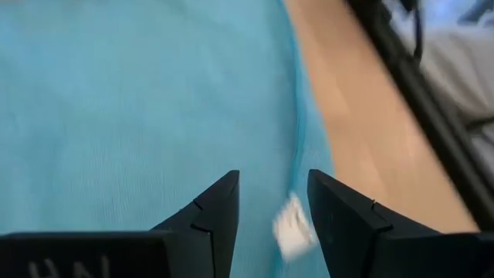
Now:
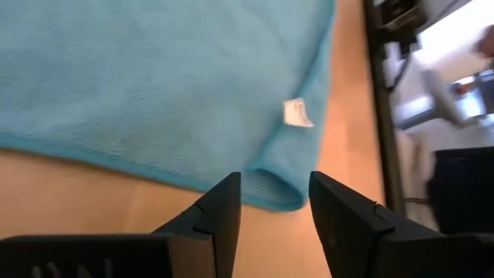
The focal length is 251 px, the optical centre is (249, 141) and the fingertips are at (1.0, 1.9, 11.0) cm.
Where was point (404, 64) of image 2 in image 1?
[417, 16]
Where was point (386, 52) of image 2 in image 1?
[386, 8]
